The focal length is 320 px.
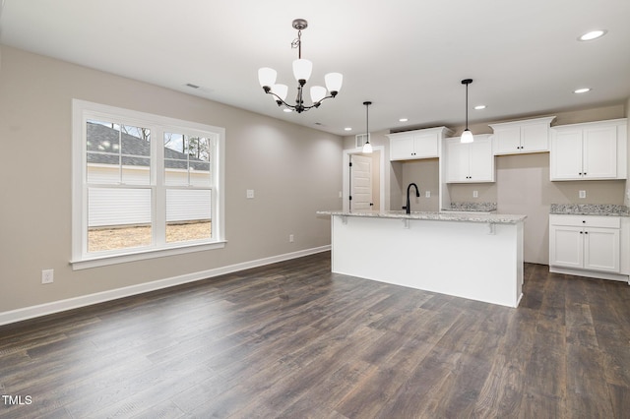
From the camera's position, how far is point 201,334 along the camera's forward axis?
2.69 metres

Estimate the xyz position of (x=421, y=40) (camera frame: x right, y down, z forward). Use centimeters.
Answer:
(94, -149, 278)

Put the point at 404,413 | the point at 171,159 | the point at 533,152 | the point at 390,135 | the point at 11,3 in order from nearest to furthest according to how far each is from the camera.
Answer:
the point at 404,413, the point at 11,3, the point at 171,159, the point at 533,152, the point at 390,135

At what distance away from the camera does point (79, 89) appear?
3.33 metres

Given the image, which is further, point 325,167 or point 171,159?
point 325,167

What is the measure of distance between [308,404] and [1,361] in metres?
2.25

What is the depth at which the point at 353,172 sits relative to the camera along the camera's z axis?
7223 millimetres

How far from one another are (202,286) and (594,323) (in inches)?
166

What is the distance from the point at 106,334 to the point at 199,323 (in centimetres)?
74

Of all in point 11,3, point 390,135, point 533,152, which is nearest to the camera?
point 11,3

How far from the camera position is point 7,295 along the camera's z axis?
2939 mm

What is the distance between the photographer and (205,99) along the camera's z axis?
4.47 m

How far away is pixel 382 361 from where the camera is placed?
2262 mm

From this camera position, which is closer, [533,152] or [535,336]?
[535,336]

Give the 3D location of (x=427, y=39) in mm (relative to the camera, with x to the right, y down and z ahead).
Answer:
(984, -1483, 2756)

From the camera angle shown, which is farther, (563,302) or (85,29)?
(563,302)

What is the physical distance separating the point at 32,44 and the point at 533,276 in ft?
21.2

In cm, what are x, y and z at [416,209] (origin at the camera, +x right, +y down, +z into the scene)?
(212, 1, 658)

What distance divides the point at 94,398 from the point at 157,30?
2.72 metres

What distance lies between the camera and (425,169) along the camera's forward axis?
21.2 ft

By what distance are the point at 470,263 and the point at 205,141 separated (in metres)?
3.88

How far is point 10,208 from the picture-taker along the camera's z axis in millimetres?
2941

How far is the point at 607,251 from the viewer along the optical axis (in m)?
4.34
